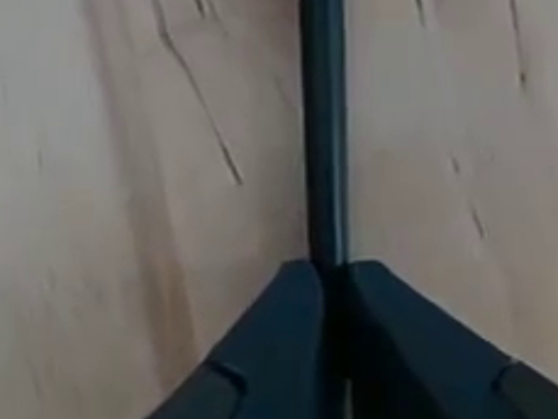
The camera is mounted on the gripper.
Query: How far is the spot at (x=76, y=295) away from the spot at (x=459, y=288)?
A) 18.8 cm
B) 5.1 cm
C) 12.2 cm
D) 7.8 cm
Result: B
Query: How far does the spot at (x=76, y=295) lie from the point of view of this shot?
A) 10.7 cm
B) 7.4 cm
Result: A
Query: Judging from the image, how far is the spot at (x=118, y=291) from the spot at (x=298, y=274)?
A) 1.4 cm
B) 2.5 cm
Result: B
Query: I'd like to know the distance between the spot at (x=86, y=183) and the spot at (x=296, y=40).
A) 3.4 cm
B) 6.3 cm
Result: A
